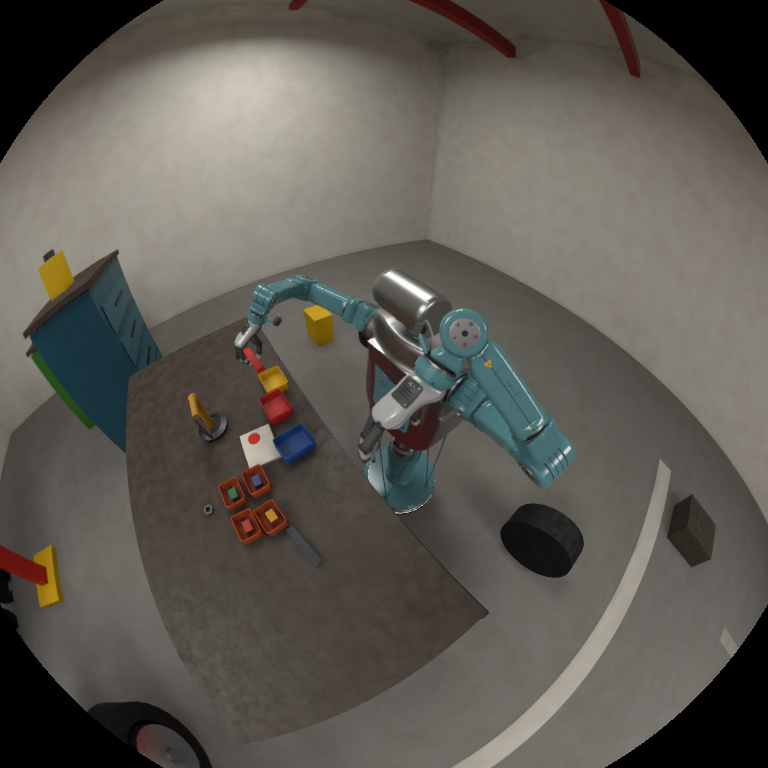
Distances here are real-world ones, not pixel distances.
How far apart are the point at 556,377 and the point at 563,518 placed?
1.988 meters

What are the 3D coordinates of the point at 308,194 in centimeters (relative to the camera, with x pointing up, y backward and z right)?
(311.3, -349.6, -124.0)

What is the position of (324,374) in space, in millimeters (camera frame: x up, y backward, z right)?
(90, -2494, -566)

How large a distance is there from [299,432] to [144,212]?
13.154ft

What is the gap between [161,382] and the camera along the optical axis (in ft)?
3.615

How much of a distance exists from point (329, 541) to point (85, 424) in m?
3.511

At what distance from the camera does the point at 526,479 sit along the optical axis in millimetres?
1800

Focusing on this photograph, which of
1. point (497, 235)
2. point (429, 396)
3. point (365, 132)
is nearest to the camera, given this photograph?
point (429, 396)

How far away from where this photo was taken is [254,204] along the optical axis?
3081 millimetres

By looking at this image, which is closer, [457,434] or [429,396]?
[429,396]

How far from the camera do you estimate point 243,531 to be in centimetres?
68.8

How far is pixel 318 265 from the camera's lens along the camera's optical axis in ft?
14.224

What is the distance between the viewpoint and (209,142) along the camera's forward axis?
1978 mm

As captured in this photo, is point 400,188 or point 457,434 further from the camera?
point 400,188

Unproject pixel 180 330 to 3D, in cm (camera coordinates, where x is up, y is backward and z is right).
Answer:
(76.8, -300.2, -292.1)

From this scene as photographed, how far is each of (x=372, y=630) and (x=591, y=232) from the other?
5.049 meters

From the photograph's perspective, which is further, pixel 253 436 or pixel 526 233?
pixel 526 233

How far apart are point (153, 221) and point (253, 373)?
3528 millimetres

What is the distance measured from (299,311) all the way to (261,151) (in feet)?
8.665

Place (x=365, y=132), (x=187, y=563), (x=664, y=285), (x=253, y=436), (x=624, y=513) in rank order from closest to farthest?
(x=187, y=563) → (x=253, y=436) → (x=624, y=513) → (x=664, y=285) → (x=365, y=132)

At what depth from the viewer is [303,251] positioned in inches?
164.12

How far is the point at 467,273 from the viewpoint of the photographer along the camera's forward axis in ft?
14.292

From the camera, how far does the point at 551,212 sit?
318.4 cm
